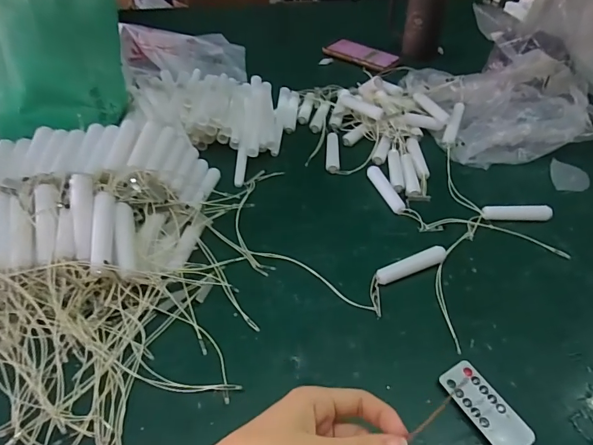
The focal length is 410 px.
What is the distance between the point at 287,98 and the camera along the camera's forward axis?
709 millimetres

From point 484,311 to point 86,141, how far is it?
510 millimetres

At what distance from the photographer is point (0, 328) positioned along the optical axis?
40.8 centimetres

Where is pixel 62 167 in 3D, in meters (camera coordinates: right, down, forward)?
(-0.266, -0.064, 0.493)

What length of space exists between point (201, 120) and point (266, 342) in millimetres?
341

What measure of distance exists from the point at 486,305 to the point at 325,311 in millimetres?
178

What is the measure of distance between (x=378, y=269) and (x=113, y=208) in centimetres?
29.6

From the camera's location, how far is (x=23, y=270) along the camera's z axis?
419 millimetres

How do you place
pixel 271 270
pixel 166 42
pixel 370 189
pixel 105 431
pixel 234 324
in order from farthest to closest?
pixel 166 42 > pixel 370 189 > pixel 271 270 > pixel 234 324 > pixel 105 431

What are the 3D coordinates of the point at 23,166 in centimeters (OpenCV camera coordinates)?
(-31.5, -6.5, 50.3)

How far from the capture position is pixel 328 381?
0.377m

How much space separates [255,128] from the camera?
2.010 feet

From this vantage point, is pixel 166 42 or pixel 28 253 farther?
pixel 166 42

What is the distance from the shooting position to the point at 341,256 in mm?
485

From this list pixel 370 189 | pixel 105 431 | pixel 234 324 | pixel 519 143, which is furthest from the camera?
pixel 519 143

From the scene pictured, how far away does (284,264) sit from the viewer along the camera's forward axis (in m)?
0.477

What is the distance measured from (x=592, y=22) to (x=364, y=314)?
75.2 cm

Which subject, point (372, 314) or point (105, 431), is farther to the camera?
point (372, 314)

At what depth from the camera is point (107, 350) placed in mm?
402

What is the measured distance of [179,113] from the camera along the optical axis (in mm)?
621

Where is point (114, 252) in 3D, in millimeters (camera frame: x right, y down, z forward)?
(-184, 30, 433)

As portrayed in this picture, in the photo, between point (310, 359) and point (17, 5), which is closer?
point (310, 359)

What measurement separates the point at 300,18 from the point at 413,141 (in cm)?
54.7
